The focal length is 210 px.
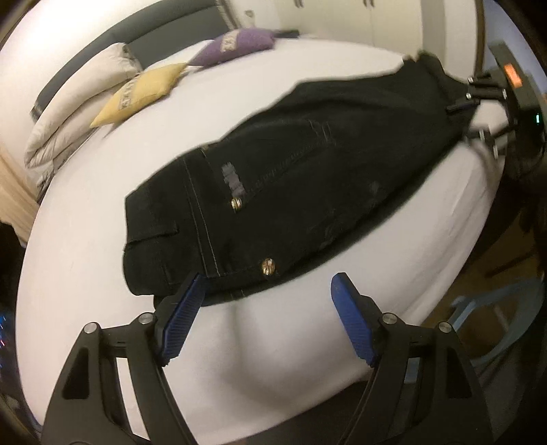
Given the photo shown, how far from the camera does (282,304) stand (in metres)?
0.195

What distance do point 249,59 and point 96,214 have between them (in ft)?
3.048

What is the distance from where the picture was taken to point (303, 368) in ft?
0.515

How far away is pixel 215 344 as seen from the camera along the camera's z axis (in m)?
0.186

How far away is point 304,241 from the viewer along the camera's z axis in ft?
0.679

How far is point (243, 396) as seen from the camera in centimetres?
15.0

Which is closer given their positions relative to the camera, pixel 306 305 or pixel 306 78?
pixel 306 305

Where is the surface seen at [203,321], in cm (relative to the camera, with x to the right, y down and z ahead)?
(-7.1, 10.7, 20.3)

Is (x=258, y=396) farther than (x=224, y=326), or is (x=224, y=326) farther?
(x=224, y=326)

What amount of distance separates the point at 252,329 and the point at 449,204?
283 mm

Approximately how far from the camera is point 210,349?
0.184 metres

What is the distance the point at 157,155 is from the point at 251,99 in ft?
0.887

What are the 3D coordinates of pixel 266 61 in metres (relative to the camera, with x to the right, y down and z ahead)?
(-0.008, -0.680, 0.690)

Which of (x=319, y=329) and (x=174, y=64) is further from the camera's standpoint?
(x=174, y=64)

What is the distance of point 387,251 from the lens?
0.640 ft

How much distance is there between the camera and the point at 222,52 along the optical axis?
2.676 ft

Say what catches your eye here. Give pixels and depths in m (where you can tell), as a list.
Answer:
- folded cream duvet [79, 102]
- yellow cushion [143, 89]: 0.700 m
- beige curtain [15, 202]
- dark grey headboard [164, 37]
- purple cushion [239, 42]
- bed [85, 212]

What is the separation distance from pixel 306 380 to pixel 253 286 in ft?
0.358
